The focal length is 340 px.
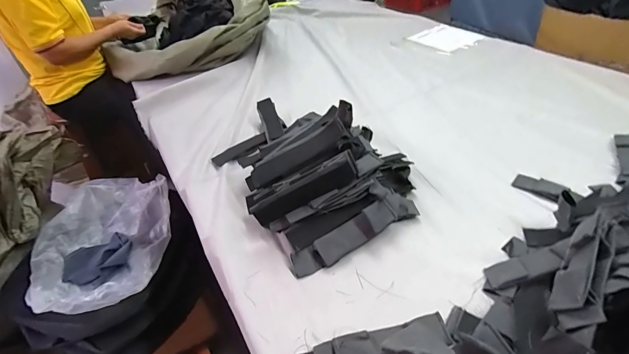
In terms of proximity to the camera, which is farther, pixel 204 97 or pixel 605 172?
pixel 204 97

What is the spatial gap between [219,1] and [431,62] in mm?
834

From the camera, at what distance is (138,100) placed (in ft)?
3.395

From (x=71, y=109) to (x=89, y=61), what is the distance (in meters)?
0.219

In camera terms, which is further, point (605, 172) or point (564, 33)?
point (564, 33)

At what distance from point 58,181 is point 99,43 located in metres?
0.898

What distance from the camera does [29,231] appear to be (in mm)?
1019

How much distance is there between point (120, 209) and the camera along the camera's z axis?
101.0 cm

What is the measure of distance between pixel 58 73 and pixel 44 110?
41.5 cm

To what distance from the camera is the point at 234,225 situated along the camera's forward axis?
655mm

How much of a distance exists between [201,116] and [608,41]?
1973 mm

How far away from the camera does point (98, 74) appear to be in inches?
53.55

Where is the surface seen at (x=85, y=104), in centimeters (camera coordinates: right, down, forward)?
(-92.5, -29.4, 138.1)

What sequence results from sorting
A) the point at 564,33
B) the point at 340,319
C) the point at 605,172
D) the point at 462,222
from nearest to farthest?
the point at 340,319, the point at 462,222, the point at 605,172, the point at 564,33

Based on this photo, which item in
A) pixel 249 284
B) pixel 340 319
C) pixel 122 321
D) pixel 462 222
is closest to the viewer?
pixel 340 319

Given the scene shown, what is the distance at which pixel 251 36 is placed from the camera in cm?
124.6

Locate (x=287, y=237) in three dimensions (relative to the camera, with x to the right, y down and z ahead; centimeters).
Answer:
(-4.5, 10.3, 58.3)

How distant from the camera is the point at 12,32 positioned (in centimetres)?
112.3

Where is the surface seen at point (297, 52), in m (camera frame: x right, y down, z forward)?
(-0.066, -0.487, 1.332)

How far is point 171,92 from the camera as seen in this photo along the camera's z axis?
107.0 centimetres

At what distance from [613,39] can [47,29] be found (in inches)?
94.76

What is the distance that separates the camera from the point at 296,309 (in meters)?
0.511

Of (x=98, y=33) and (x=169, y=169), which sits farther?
(x=98, y=33)
